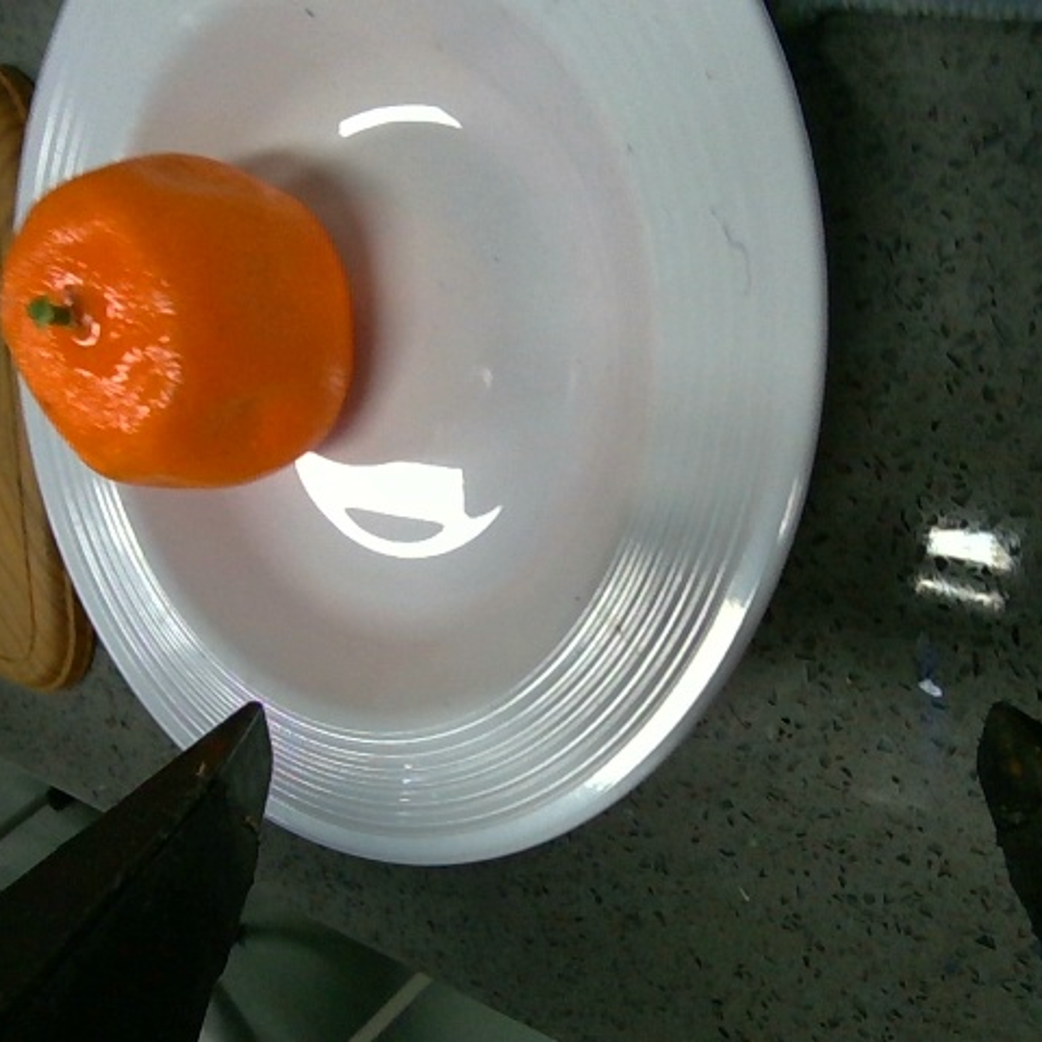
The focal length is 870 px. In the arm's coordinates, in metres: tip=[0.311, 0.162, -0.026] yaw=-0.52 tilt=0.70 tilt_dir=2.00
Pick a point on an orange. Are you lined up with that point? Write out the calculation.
Orange: pixel (174, 302)
Going straight down, the gripper lands at: (742, 643)
Offset right in the image: about -0.104 m
Offset up in the image: about 0.055 m
Image right, in the arm's axes = (cos(yaw), sin(yaw)) = (cos(-0.52), sin(-0.52)) = (0.868, -0.497)
Image up, in the arm's axes = (-sin(yaw), cos(yaw)) = (0.497, 0.868)
Move = offset right * image right + offset up * image up = -0.104 * (0.868, -0.497) + 0.055 * (0.497, 0.868) = (-0.063, 0.099) m
Target = tip + move = (0.311, 0.162) + (-0.063, 0.099) = (0.248, 0.261) m
Distance to move = sqrt((-0.063)^2 + 0.099^2) = 0.117 m
Lined up (within 0.02 m)? 0.117 >= 0.02, so no
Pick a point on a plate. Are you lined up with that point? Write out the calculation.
Plate: pixel (493, 598)
Going straight down, the gripper lands at: (742, 643)
Offset right in the image: about -0.066 m
Offset up in the image: about -0.006 m (measured in the arm's xy plane; from this camera angle, the point appears above the landing spot)
Image right, in the arm's axes = (cos(yaw), sin(yaw)) = (cos(-0.52), sin(-0.52)) = (0.868, -0.497)
Image up, in the arm's axes = (-sin(yaw), cos(yaw)) = (0.497, 0.868)
Move = offset right * image right + offset up * image up = -0.066 * (0.868, -0.497) + (-0.006) * (0.497, 0.868) = (-0.060, 0.028) m
Target = tip + move = (0.311, 0.162) + (-0.060, 0.028) = (0.251, 0.190) m
Distance to move = sqrt((-0.060)^2 + 0.028^2) = 0.066 m
Lined up (within 0.02 m)? 0.066 >= 0.02, so no
